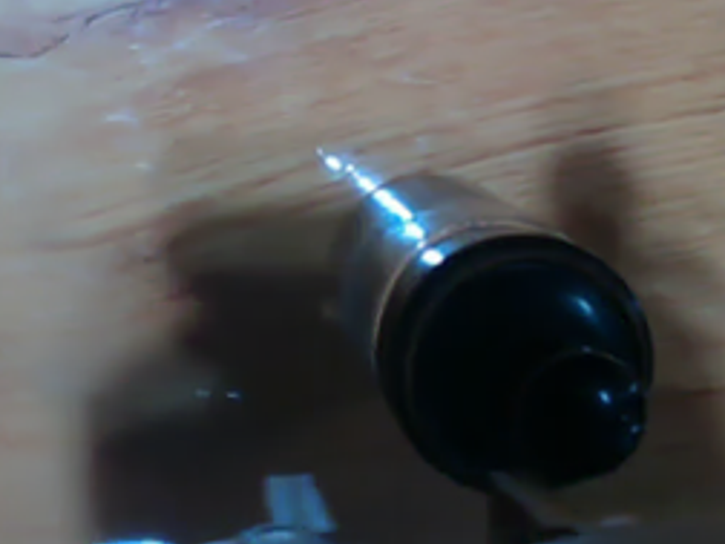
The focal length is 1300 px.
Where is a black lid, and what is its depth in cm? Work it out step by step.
Location: (513, 369)
Edges: (378, 361), (651, 361)
Apparent span = 651 − 378 = 273 px
True span ≈ 6.4 cm
Depth = focal length × true span ÷ apparent span = 1300 × 6.4 ÷ 273 = 30.5 cm
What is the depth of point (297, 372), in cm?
43.1
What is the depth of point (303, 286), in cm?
42.6
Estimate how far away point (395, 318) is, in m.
0.324
